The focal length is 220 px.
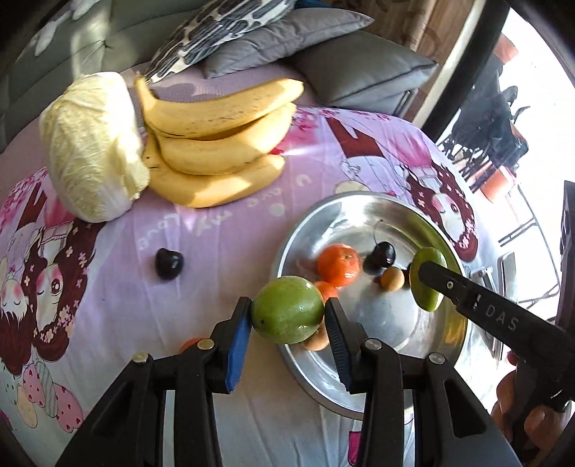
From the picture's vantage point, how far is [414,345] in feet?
0.64

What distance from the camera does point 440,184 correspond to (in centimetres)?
31.0

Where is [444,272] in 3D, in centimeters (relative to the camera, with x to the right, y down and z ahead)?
(11.4, 1.8, 12.9)

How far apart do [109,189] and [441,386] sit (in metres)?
0.26

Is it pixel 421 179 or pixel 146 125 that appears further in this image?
pixel 421 179

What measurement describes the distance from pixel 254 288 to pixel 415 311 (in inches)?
7.11

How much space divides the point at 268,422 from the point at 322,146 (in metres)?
0.35

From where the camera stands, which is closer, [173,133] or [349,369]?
[349,369]

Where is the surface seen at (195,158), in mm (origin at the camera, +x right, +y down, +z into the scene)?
(-88, -86, 188)

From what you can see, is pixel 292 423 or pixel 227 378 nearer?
pixel 227 378

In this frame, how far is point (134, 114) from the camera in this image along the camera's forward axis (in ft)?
0.46

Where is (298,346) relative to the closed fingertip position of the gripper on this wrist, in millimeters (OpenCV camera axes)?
(10, 49, 41)

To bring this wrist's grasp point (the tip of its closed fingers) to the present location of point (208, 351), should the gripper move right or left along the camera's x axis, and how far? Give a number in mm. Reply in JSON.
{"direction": "left", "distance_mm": 30}

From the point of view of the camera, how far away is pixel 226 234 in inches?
8.66

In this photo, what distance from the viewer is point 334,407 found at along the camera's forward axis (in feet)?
0.44

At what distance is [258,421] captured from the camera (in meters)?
0.14

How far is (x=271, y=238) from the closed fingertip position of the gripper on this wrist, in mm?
103

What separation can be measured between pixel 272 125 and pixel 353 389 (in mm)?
248

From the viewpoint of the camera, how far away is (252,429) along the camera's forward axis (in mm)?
140

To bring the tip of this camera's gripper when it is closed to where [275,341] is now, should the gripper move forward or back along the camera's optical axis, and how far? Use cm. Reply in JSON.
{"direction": "back", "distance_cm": 2.3}

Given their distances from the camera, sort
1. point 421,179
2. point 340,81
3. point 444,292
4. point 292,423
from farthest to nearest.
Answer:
1. point 340,81
2. point 421,179
3. point 292,423
4. point 444,292

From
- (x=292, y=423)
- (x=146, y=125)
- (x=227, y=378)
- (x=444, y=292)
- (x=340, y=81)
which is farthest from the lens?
(x=340, y=81)

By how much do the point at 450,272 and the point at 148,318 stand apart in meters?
0.26

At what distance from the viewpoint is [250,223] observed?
0.23 meters

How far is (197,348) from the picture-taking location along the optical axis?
0.07 m

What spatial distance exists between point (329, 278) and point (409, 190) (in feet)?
0.69

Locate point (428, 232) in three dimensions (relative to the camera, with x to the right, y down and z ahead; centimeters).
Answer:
(17.6, -1.8, 23.2)
